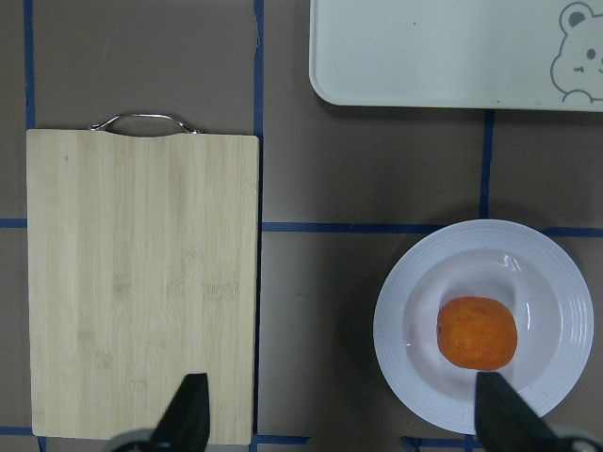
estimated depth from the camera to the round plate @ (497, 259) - 45.4 centimeters
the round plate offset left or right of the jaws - 18.8 centimeters right
